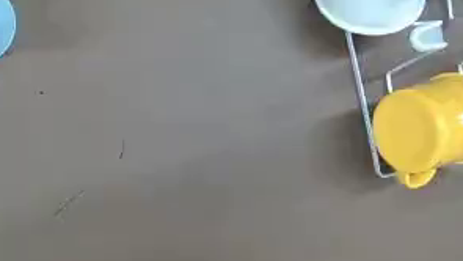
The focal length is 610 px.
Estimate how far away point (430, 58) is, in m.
0.603
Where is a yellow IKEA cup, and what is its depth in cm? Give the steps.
Location: (432, 124)
Edges: (417, 85), (453, 162)
Span in the image = sqrt((453 - 417)**2 + (162 - 85)**2) = 85 px
True span ~ 6.6 cm
Depth = focal length * true span / span in the image = 610 * 6.6 / 85 = 47.4 cm
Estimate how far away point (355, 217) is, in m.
0.614
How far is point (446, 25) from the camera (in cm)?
60.2
